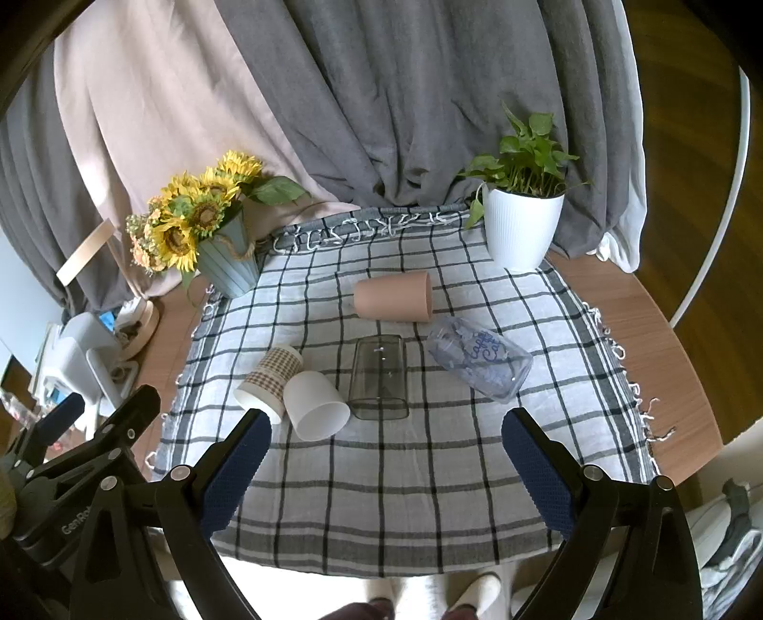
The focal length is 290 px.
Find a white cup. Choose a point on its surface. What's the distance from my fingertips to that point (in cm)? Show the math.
Where the fingertips would meet: pixel (388, 409), depth ≈ 12.9 cm
White cup: pixel (316, 408), depth ≈ 30.0 cm
Ahead = object depth - fingertip depth = 30.0 - 12.9 = 17.1 cm
Right of the fingertips ≈ -7.5 cm
Down from the fingertips ≈ 4.9 cm
Distance = √(ahead² + right² + down²) = √(17.1² + (-7.5)² + 4.9²) = 19.3 cm
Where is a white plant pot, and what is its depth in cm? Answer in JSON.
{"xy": [520, 224], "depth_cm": 40.4}
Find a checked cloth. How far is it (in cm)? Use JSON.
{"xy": [422, 493], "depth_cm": 28.2}
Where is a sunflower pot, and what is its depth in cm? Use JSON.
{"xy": [234, 274], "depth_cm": 51.6}
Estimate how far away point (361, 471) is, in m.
0.31
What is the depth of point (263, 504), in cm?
28.9
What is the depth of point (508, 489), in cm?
26.7
